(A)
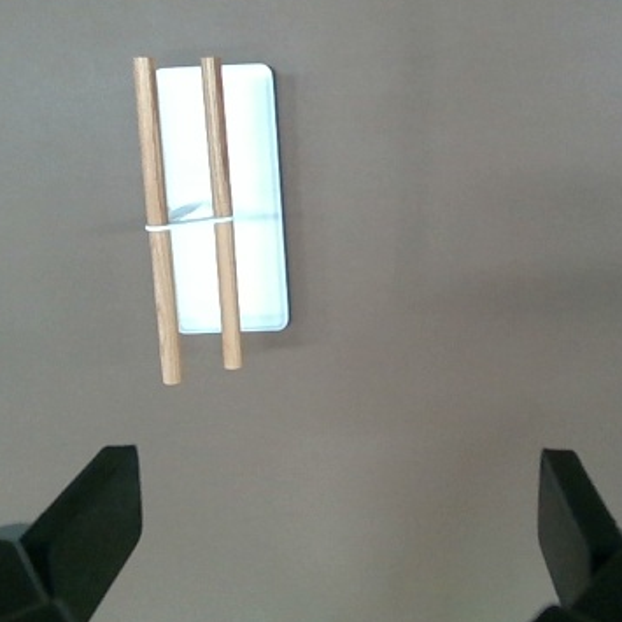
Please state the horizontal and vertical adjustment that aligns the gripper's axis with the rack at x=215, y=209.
Left: 118 mm, up: 49 mm.
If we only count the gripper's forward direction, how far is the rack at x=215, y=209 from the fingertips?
363 mm.
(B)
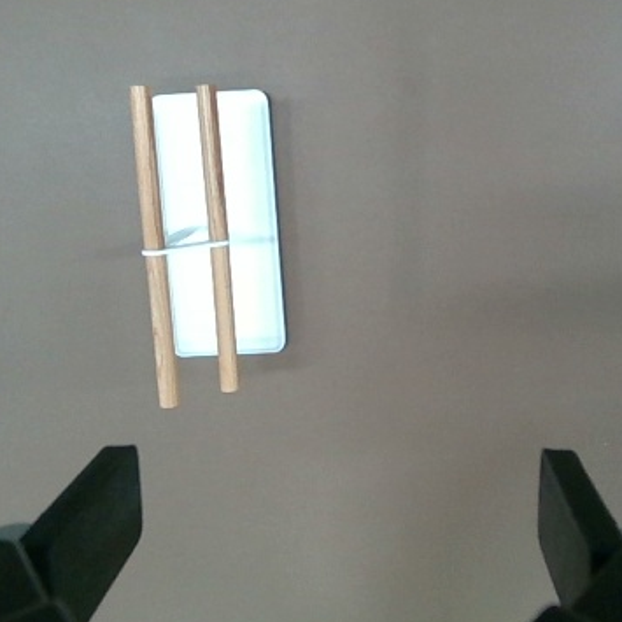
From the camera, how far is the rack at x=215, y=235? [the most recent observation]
528 mm.
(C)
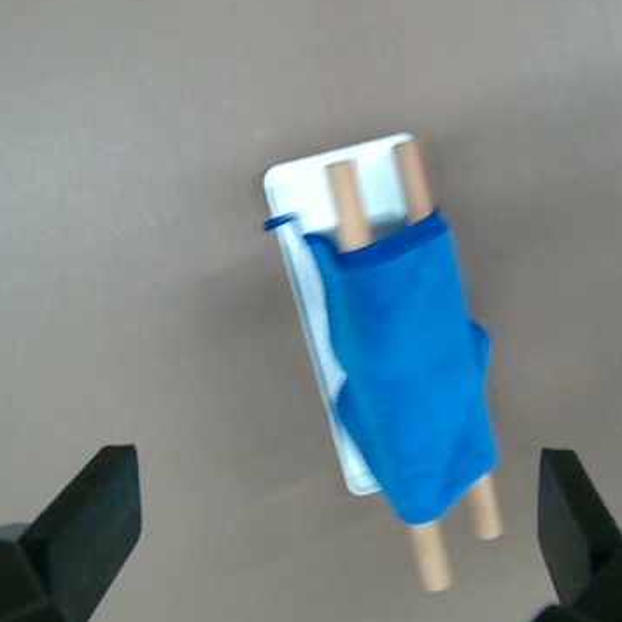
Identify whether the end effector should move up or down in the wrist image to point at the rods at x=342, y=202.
Up.
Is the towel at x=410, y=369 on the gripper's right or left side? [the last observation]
Right.
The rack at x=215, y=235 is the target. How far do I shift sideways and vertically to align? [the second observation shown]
Left: 119 mm, up: 28 mm.
